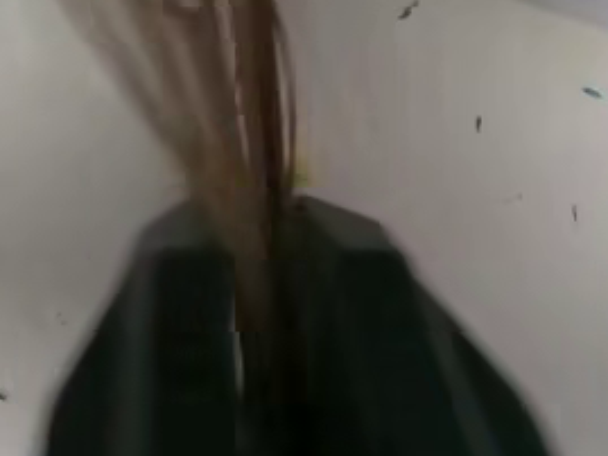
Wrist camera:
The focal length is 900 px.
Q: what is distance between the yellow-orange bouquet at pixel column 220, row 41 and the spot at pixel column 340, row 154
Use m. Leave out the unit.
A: 0.02
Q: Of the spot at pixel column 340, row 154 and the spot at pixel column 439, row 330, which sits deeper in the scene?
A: spot at pixel column 340, row 154
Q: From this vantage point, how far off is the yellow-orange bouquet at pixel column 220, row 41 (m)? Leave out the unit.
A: 0.10
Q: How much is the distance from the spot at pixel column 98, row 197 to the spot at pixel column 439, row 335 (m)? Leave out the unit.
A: 0.05
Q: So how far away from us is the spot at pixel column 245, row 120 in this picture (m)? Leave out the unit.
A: 0.10
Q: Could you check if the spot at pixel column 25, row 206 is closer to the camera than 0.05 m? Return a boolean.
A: False
